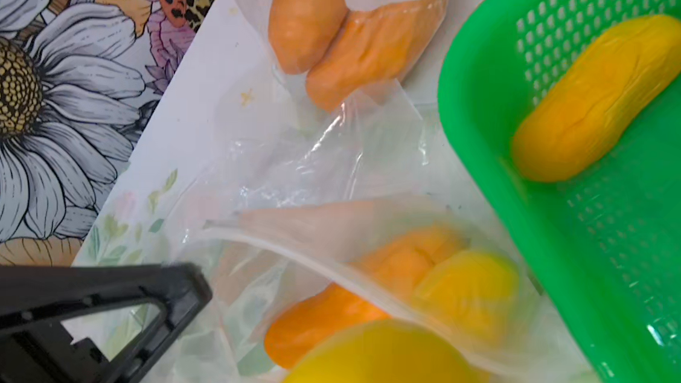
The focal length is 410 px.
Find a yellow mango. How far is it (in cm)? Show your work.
Location: (631, 63)
Endpoints: (570, 69), (629, 123)
Size in pixels = sqrt((629 - 570)^2 + (123 - 69)^2) = 80 px
Physical size: about 5.0 cm
Depth = focal length * physical size / size in pixels = 410 * 5.0 / 80 = 25.6 cm
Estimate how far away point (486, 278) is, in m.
0.236
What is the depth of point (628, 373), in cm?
17.5
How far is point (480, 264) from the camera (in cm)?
24.0
